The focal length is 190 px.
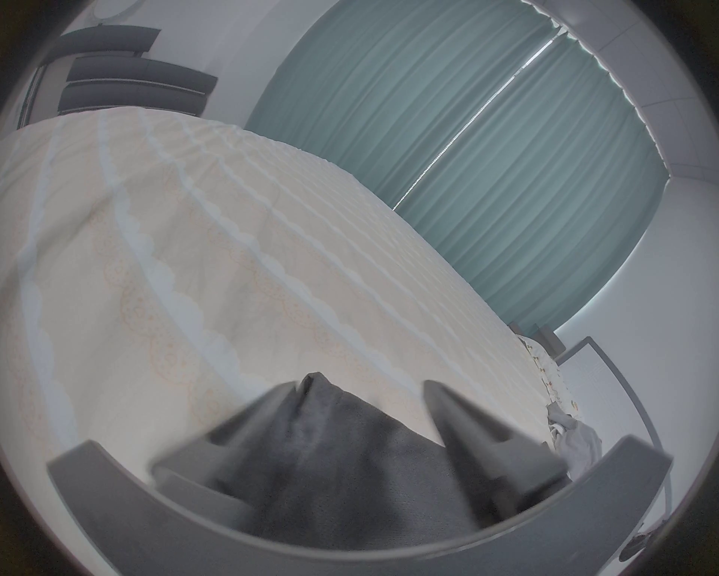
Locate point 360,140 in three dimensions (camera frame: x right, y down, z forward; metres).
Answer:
(0.016, -1.078, 1.220)

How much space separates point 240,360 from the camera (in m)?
0.088

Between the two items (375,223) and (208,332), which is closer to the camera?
(208,332)

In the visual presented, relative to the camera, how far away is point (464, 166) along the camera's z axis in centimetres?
107.8

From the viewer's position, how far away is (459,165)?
1085 millimetres

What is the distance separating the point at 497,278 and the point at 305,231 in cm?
154.5

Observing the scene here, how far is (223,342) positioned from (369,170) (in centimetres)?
149.8

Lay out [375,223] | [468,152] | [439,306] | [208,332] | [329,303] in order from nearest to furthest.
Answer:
[208,332], [329,303], [439,306], [375,223], [468,152]

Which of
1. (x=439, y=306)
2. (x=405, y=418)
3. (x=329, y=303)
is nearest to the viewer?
(x=405, y=418)

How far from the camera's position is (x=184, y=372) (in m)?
0.065

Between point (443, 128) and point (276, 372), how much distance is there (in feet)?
5.193

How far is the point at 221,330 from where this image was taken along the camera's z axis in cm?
9.1

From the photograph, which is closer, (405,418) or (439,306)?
(405,418)

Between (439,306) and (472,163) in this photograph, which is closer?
(439,306)

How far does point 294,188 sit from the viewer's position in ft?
1.004

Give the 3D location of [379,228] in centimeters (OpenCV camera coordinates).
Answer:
(5.4, -14.8, 47.6)

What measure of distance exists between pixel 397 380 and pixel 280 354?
3.83 inches

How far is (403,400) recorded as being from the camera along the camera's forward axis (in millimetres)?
138

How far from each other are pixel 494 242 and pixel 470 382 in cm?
135.3

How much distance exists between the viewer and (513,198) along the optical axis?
1042 millimetres

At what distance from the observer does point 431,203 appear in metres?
1.241

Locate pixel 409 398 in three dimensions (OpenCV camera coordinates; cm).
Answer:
(4.2, 8.9, 14.3)

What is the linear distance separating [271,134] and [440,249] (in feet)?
5.766
